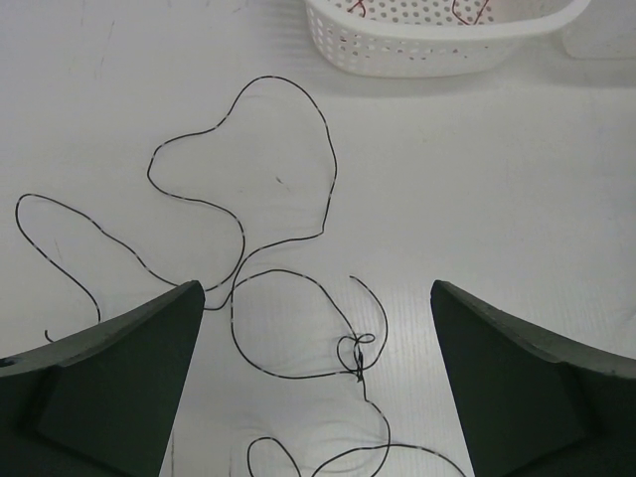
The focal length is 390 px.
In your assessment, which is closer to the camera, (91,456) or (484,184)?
(91,456)

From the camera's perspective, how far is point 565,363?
0.233 feet

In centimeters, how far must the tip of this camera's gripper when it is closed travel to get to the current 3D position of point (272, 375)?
17.0

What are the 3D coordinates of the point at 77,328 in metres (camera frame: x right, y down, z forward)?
(-0.177, 0.061, 0.306)

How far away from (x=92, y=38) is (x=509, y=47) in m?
0.368

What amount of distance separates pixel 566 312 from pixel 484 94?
8.25 inches

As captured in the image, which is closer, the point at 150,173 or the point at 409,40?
the point at 409,40

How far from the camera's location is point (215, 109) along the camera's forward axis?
1.145 ft

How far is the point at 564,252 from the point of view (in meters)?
0.328

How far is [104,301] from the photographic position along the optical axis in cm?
31.1

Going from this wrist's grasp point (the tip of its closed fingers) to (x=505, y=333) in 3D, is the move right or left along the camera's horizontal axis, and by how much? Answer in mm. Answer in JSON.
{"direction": "right", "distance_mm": 50}

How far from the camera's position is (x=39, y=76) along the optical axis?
0.352 m

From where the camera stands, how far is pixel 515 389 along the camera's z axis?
8.5cm

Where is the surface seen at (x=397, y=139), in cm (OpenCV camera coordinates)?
(8.5, -9.9, 34.7)

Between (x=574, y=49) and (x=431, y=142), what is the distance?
0.168 meters

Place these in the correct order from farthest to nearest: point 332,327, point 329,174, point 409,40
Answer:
point 329,174
point 332,327
point 409,40

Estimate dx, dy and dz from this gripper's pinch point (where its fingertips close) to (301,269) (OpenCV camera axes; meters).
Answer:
(-0.001, -0.001, 0.171)

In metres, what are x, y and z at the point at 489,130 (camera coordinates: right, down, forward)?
(0.172, -0.110, 0.351)

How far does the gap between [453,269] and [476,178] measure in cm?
8.7

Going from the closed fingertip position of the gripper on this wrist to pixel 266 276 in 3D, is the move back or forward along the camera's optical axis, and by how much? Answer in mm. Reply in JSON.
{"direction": "forward", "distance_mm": 169}

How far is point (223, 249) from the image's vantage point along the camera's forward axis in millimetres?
322

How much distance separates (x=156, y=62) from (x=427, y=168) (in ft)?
0.874

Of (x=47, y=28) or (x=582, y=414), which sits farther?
(x=47, y=28)

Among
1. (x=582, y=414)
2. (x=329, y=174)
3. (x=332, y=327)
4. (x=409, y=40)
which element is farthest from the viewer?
(x=329, y=174)

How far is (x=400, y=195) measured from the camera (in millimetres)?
336

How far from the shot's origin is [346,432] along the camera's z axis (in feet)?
0.970

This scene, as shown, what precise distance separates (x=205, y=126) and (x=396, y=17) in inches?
8.34
